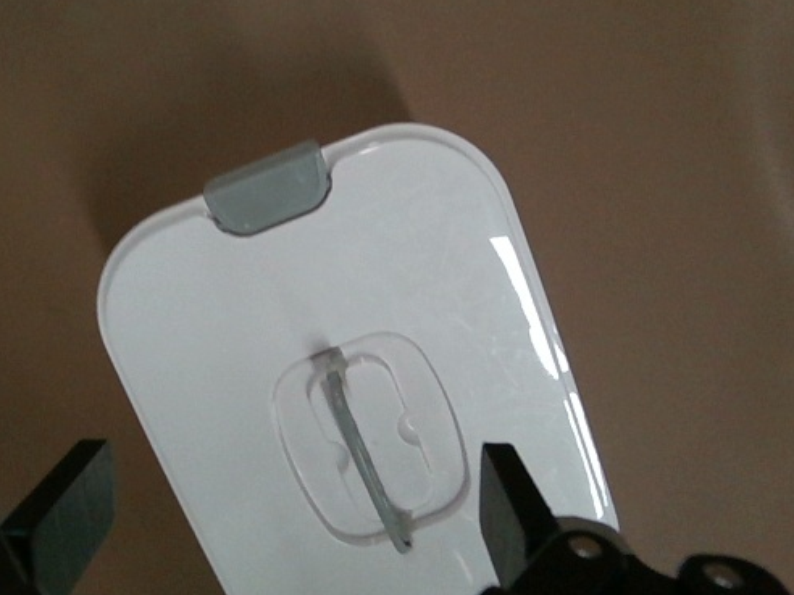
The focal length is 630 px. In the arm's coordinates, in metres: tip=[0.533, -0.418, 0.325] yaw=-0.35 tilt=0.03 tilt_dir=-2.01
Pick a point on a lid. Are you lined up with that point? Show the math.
Lid: at (326, 326)
Spot straight below the gripper: (319, 322)
Error right in the picture ≈ 0.004 m
Error up in the picture ≈ -0.002 m
Picture right, in the arm's axes = (cos(yaw), sin(yaw)) = (cos(-0.35), sin(-0.35)) = (0.939, -0.343)
Picture up, in the arm's axes = (-sin(yaw), cos(yaw)) = (0.343, 0.939)
Move = error right × picture right + error up × picture up = 0.004 × (0.939, -0.343) + (-0.002) × (0.343, 0.939) = (0.003, -0.003) m
Goal = tip + move = (0.533, -0.418) + (0.003, -0.003) = (0.536, -0.421) m
Length of the move = √(0.003² + (-0.003)²) = 0.004 m
Lined up (within 0.02 m)? 0.004 < 0.02, so yes
